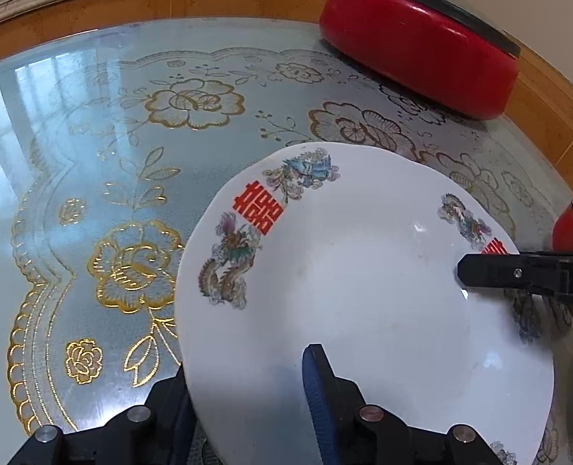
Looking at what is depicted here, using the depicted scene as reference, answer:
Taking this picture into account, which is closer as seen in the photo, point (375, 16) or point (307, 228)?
point (307, 228)

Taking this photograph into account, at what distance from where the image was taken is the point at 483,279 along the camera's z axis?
153 millimetres

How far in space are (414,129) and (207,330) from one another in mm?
303

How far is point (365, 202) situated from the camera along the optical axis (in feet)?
0.553

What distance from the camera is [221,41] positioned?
362mm

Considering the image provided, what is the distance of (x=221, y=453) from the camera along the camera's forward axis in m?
0.073

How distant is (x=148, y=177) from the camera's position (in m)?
0.184

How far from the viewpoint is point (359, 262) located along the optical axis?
0.525ft

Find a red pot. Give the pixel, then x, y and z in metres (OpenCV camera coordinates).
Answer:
(420, 49), at (0.166, -0.225, 0.313)

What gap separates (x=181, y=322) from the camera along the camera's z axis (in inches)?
3.76

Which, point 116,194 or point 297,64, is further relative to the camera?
point 297,64

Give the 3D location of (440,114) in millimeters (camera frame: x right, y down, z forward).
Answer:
(206, -161, 367)

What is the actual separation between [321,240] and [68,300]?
5.12 inches

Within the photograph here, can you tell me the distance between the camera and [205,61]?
30.9 cm

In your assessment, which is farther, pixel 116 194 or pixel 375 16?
pixel 375 16

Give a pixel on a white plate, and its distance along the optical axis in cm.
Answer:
(359, 297), 15.0 cm

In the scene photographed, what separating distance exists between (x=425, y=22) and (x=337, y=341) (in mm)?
368

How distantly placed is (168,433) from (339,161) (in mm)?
147

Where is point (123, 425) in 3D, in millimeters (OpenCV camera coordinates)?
(-40, 48, 61)
